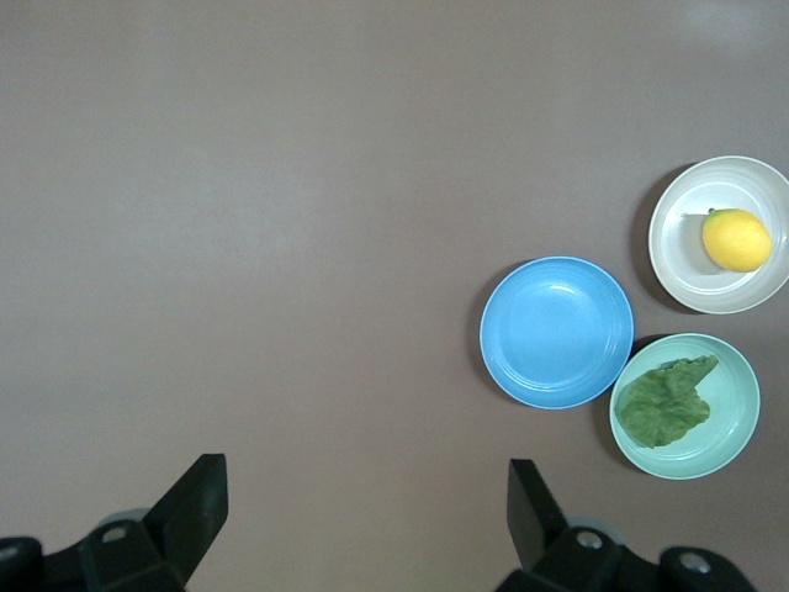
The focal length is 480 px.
Find the true width of the empty blue plate at (555, 331). Use metres. Digits only. 0.20
Estimate how far the cream plate at (687, 264) lies from the mint plate at (727, 445) in the physical scene. Use metres. Digits only. 0.25
